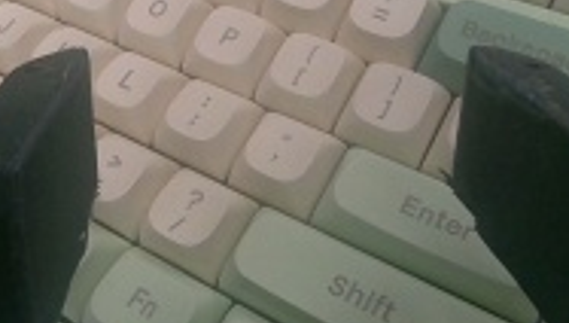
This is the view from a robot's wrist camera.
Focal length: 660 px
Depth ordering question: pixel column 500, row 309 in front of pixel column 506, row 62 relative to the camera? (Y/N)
N
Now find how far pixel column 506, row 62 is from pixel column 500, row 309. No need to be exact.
44 millimeters
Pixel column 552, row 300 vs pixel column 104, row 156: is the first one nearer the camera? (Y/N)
Y
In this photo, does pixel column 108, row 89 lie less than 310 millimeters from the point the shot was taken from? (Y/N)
Y
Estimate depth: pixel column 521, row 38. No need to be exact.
129 millimeters
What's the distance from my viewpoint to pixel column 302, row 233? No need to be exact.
121 millimeters
